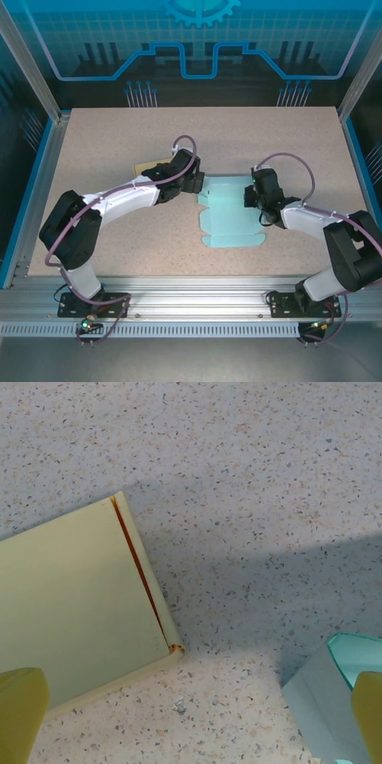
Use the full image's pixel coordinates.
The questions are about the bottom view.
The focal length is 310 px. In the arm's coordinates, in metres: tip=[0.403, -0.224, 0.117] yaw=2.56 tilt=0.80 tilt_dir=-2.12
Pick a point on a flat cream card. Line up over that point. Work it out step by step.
Flat cream card: pixel (44, 613)
Spot straight below the gripper: (205, 681)
Offset right in the image ≈ -0.086 m
Offset up in the image ≈ 0.034 m
Image right, in the arm's axes = (cos(yaw), sin(yaw)) = (cos(2.56), sin(2.56)) = (-0.836, 0.549)
Image up, in the arm's axes = (-sin(yaw), cos(yaw)) = (-0.549, -0.836)
Move = offset right × image right + offset up × image up = -0.086 × (-0.836, 0.549) + 0.034 × (-0.549, -0.836) = (0.053, -0.076) m
Target = tip + move = (0.403, -0.224) + (0.053, -0.076) = (0.456, -0.300) m
Length of the move = √(0.053² + (-0.076)²) = 0.093 m
Lined up before moving (within 0.02 m)? 0.093 ≥ 0.02, so no
